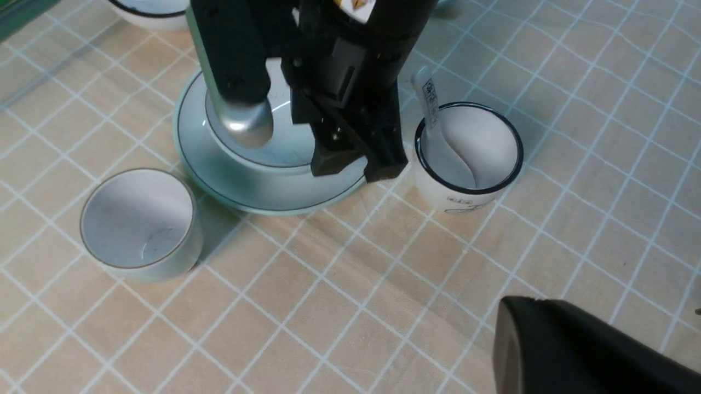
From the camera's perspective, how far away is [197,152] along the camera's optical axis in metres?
0.408

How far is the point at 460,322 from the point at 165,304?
22.2 cm

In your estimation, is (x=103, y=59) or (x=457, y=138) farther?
(x=103, y=59)

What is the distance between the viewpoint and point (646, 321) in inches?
15.12

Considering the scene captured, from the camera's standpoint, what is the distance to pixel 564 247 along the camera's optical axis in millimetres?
407

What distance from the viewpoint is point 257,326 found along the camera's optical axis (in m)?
0.367

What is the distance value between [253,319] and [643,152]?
1.217ft

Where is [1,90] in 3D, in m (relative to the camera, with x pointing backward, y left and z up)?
(-0.443, 0.313, 0.101)

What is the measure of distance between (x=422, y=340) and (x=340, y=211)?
0.397 ft

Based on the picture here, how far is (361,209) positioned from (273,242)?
77 mm

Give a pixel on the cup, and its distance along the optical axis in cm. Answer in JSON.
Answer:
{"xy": [137, 224], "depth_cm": 37.2}

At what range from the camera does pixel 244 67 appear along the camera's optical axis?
0.750 feet

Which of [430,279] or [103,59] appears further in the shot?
[103,59]

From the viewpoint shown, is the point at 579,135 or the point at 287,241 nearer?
the point at 287,241

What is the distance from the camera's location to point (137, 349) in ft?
1.168

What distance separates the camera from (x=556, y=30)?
50.8 cm

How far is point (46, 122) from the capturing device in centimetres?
43.2

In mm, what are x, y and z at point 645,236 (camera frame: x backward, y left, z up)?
(-414, -244, -28)
